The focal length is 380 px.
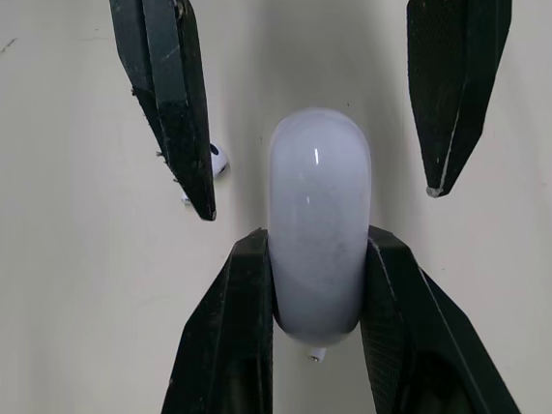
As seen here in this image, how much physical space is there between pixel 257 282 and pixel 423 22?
7.9cm

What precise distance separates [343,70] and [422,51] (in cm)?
9.3

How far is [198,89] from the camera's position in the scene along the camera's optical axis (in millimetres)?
90

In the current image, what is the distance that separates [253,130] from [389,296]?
0.127m

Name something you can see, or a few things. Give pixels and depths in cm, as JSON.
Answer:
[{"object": "white earbud case", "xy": [319, 181], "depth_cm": 7.2}]

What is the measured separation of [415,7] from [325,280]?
7.7 centimetres

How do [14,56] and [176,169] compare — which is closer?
[176,169]

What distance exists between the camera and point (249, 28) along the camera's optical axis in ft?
0.609

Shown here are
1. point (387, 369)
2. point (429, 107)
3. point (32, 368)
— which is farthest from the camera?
point (32, 368)

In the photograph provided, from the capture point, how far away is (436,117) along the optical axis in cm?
9.5

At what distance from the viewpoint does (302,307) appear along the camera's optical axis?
7.6 centimetres

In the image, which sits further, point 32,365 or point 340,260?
point 32,365

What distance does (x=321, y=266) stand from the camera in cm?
7.3

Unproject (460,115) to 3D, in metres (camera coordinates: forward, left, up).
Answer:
(0.087, -0.043, 0.021)

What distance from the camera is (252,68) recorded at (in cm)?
18.3

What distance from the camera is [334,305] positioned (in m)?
0.075

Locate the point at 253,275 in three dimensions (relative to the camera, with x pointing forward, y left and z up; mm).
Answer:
(71, 4, -13)

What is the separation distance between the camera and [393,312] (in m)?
0.064
